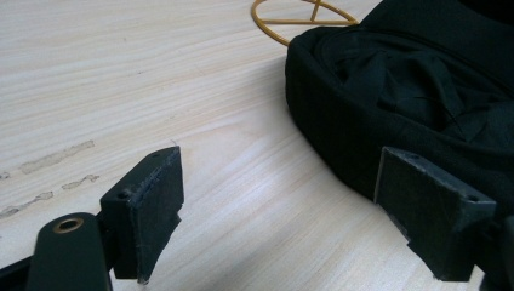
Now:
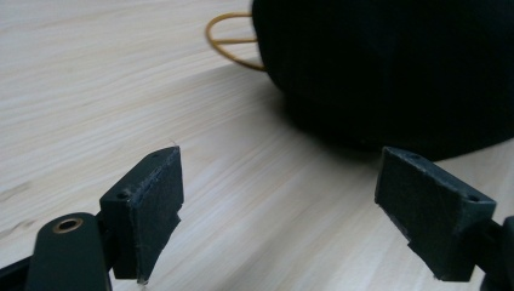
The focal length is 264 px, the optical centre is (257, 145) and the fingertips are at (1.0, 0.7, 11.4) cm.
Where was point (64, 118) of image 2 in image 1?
[121, 84]
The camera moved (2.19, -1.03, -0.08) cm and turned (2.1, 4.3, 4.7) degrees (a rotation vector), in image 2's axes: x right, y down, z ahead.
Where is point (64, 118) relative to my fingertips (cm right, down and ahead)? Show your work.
In image 1: (121, 84)
Lens distortion: small
Corrected for the turn = (121, 84) rotated by (-2.1, -4.3, -4.7) degrees = (92, 104)
Shift in x = 92 - 64 = 28 px
Pixels from centre = 92 - 257 = -165 px
Depth = (focal length × move right - pixels from centre × move ahead) / shift = (264 × 2.19 - (-165) × (-0.08)) / 28 = (578.16 - 13.2) / 28 = 564.96 / 28 = 20.2 cm
Right of the camera = (x - centre x) × depth / focal length = (64 - 257) × 20.2 / 264 = -14.8 cm
Down from the camera = (y - centre y) × depth / focal length = (118 - 145) × 20.2 / 264 = -2.1 cm
Offset = (right, down, depth) - fingertips = (-14.8, -2.1, 20.2) - (1.0, 0.7, 11.4) = (-15.8, -2.8, 8.8) cm
Between the fingers? no
